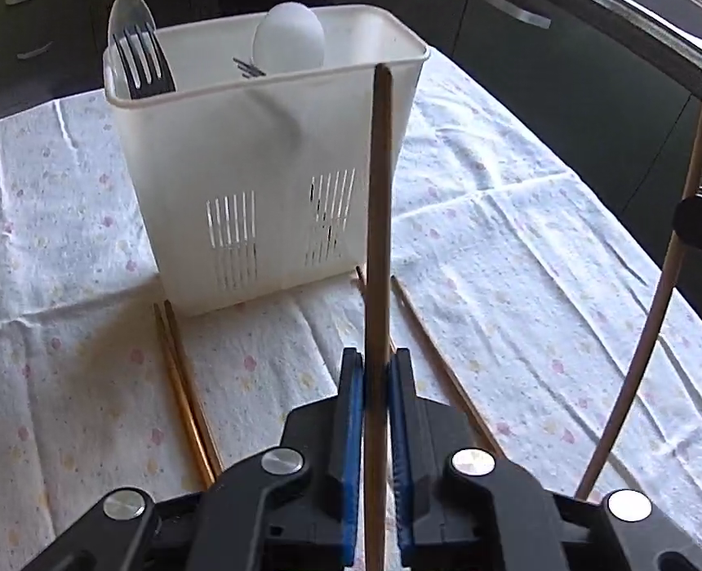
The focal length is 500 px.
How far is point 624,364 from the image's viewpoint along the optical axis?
30.8 centimetres

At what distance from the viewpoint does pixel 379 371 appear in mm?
117

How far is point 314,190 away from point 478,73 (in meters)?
0.673

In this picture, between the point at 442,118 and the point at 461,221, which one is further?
the point at 442,118

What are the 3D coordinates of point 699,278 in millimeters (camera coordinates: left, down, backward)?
(-512, 0, -613)

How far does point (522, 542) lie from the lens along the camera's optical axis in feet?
0.206

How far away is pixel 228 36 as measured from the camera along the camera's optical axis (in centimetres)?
21.9

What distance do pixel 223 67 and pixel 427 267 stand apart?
188 millimetres

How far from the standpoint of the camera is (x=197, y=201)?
22.2 cm

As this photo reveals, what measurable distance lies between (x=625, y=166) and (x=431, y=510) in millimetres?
723

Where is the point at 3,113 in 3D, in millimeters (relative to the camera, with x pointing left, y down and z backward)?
(1315, -604, -1474)

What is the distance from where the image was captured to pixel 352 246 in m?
0.305

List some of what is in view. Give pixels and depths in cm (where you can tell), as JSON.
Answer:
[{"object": "white spoon", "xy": [290, 38], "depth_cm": 21.8}, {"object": "fork", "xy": [141, 71], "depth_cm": 19.5}, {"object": "oval table", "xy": [582, 247], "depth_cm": 37.3}, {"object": "white utensil caddy", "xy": [255, 165], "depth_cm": 21.9}, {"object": "wooden chopstick", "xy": [379, 230]}]

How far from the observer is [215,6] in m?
1.509

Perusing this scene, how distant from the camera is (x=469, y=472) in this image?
78 millimetres

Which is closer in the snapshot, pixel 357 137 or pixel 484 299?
pixel 357 137

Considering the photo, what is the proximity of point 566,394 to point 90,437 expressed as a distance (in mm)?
283

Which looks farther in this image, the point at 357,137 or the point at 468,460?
the point at 357,137
